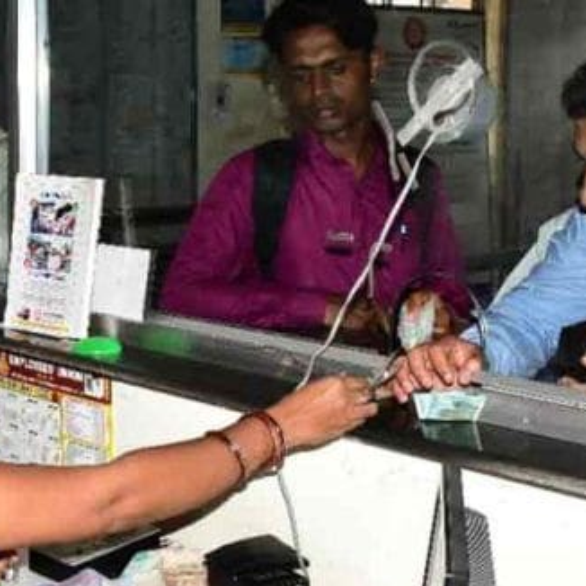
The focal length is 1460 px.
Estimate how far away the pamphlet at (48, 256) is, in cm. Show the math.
Endpoints: (61, 175), (45, 336)
Physical size ≈ 26.5 cm
Apparent size = sqrt((61 - 45)^2 + (336 - 175)^2) = 162 px
Depth = focal length * physical size / apparent size = 1460 * 26.5 / 162 = 238.8 cm
